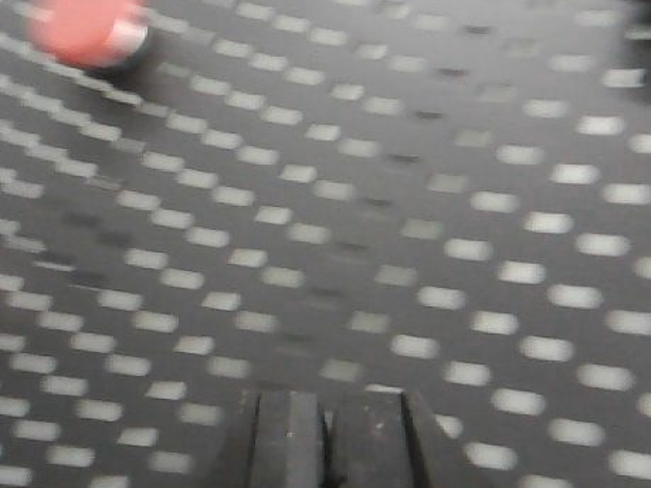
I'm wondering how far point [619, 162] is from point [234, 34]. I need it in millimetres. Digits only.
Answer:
138
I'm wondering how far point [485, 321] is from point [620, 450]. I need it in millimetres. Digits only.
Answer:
48
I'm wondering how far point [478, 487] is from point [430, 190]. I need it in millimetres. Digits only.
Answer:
146
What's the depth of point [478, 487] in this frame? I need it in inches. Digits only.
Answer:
3.3
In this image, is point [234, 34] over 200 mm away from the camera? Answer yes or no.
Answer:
Yes
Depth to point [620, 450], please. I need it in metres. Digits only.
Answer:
0.186
